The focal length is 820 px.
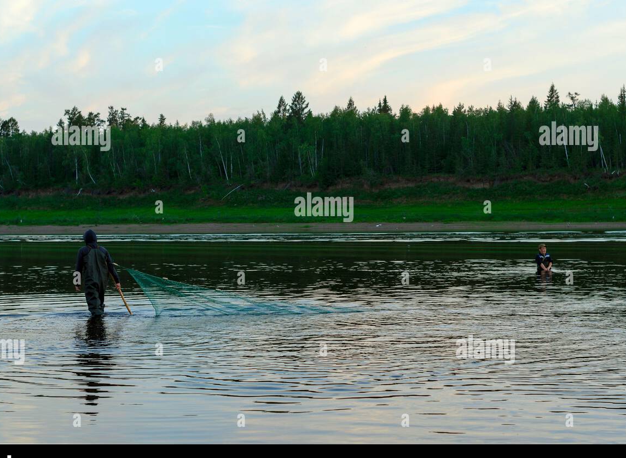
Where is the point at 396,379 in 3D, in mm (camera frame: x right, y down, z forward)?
(1345, 2425, 13127)

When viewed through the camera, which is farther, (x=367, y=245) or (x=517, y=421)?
(x=367, y=245)

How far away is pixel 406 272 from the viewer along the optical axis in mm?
34347

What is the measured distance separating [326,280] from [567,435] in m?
21.9

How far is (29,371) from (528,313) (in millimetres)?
12816

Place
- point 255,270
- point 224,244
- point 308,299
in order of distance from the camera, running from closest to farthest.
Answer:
point 308,299 → point 255,270 → point 224,244

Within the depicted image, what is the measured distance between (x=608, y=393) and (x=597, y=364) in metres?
2.41

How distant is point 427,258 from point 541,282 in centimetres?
1329

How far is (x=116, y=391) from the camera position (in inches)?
488

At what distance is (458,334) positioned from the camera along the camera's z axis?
17915mm

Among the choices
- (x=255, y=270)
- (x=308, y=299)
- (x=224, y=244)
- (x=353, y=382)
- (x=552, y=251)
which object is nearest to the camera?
(x=353, y=382)

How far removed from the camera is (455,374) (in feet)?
44.0

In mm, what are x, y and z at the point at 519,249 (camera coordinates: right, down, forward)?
(12444, 1254, 49019)

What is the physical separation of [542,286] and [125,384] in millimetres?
18734

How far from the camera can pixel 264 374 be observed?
13.6 m

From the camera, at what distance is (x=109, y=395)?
12.1 meters

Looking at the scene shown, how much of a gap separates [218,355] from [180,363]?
1.01m

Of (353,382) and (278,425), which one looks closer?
(278,425)

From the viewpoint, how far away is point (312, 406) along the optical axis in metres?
11.3

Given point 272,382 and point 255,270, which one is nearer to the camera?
point 272,382

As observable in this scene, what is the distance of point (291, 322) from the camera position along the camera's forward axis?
2037 cm

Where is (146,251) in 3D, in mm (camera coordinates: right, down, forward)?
(-10556, 1463, 52045)

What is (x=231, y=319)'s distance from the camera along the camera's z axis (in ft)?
68.6
